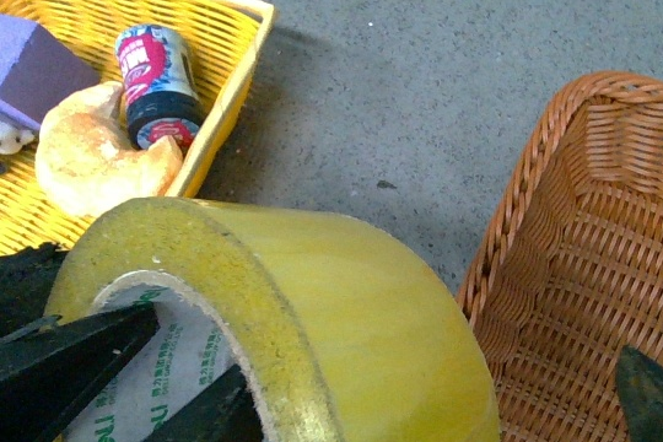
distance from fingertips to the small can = 313 mm
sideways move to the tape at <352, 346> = left: 15 mm
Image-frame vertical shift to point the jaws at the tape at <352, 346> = up
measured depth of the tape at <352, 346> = 81 mm
